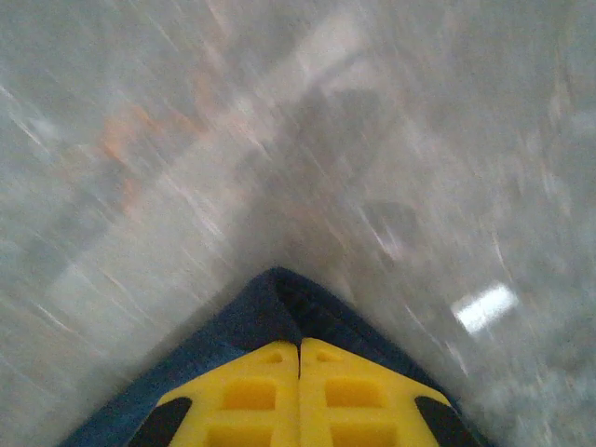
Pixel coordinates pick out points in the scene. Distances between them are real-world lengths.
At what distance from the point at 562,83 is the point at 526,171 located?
23 millimetres

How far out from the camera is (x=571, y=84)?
90 mm

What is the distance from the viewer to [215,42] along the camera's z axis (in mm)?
92

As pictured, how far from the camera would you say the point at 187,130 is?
9.7 centimetres

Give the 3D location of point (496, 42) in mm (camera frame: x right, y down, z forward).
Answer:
(48, -44, 88)

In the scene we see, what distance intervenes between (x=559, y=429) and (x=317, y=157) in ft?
0.371

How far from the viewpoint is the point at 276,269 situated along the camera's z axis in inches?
4.13

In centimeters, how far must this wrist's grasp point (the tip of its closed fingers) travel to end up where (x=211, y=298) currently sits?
3.3

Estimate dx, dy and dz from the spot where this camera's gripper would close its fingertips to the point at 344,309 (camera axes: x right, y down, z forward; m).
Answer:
(0.012, -0.009, 0.013)

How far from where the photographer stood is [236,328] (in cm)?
10.5

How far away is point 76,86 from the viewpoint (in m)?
0.096

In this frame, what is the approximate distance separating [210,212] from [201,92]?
0.106 feet

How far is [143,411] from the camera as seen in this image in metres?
0.116

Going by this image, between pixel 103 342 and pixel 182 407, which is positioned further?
pixel 103 342

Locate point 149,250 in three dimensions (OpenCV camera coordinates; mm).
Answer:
(-45, 9, 106)

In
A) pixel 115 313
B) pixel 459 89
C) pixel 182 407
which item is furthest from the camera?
pixel 115 313

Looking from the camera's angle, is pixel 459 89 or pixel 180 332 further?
pixel 180 332

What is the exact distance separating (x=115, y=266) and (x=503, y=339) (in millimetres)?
117

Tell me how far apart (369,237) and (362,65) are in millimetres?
45

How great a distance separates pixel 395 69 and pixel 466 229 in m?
0.047

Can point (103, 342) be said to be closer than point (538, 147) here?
No

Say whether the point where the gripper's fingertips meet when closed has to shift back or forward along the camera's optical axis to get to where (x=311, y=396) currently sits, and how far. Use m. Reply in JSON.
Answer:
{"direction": "back", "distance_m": 0.029}

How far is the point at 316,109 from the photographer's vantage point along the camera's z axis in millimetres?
94

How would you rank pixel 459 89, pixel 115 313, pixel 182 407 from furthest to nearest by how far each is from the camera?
pixel 115 313 → pixel 459 89 → pixel 182 407

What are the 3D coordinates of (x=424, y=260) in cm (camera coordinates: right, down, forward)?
(3.4, 1.1, 10.2)

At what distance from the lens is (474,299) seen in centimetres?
10.4

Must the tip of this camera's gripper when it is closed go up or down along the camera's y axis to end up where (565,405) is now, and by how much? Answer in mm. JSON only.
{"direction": "down", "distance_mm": 22}
